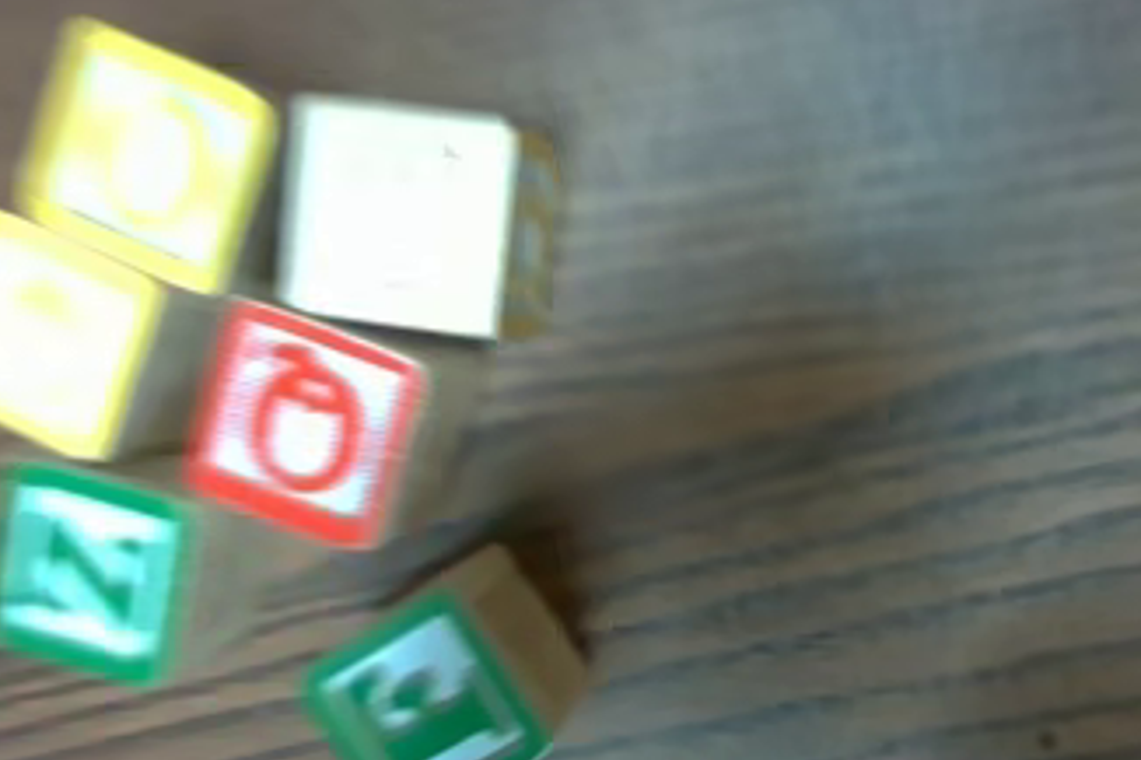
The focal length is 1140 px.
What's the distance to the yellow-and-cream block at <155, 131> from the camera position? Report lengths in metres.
0.163 metres from the camera.
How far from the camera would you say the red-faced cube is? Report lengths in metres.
Approximately 0.165 metres.
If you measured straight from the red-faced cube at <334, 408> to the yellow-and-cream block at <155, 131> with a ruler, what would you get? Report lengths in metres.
Approximately 0.047 metres.
